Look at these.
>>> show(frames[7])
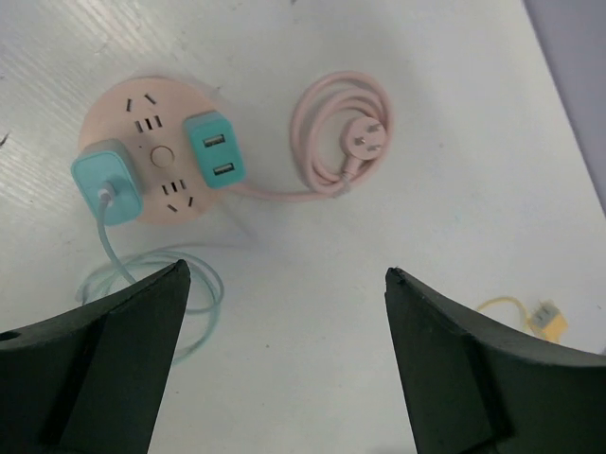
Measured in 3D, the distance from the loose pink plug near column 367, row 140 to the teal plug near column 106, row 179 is 0.21 meters.
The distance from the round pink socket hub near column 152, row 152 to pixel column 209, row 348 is 0.20 meters.
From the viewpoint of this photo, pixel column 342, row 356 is 0.43 meters away.
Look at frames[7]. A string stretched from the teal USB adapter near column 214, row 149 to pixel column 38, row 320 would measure 0.21 meters.
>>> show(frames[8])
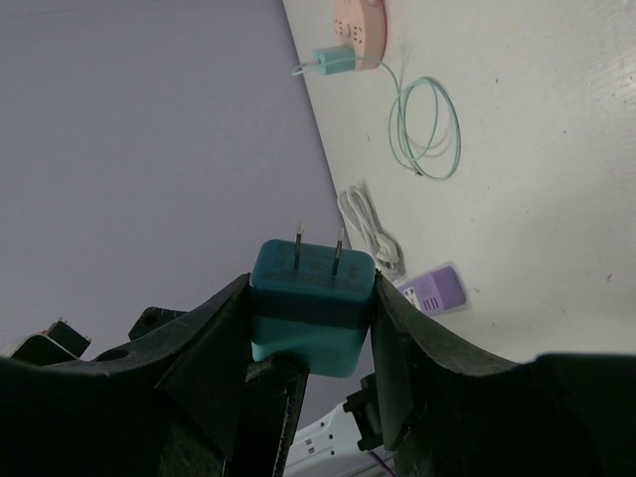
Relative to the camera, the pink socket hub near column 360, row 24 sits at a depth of 0.47 meters.
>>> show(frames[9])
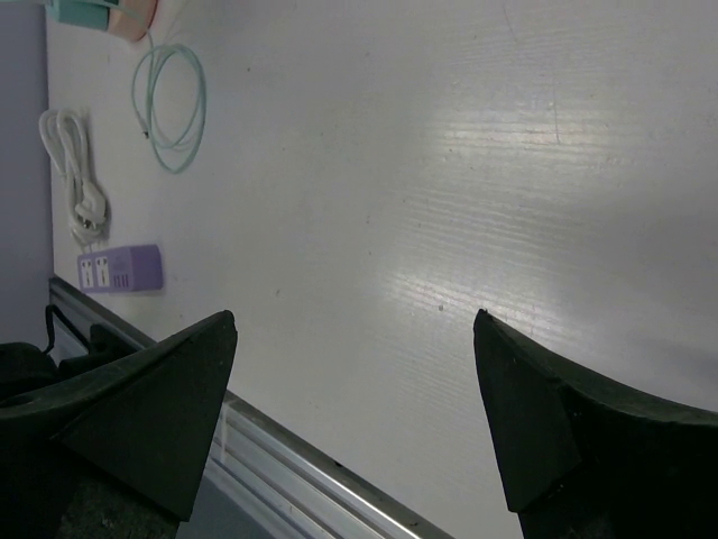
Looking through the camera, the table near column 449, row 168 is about 0.25 meters away.
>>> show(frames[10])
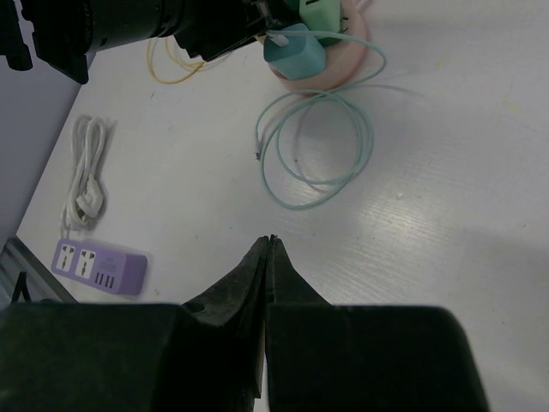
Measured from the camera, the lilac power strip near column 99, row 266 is 0.41 meters away.
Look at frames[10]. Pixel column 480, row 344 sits 0.23 meters from the camera.
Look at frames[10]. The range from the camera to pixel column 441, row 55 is 0.29 meters.
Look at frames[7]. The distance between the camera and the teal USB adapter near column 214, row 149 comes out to 0.22 meters.
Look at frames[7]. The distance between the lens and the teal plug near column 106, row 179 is 0.21 meters.
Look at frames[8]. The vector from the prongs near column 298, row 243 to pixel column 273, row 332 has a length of 0.03 meters.
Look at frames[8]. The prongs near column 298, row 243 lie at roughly 0.14 meters from the camera.
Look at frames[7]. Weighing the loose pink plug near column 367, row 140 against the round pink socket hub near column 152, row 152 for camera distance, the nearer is the round pink socket hub.
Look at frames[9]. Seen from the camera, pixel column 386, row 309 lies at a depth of 0.28 meters.
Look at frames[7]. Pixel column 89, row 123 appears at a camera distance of 0.23 meters.
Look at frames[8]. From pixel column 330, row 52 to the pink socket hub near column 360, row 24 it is 0.05 meters.
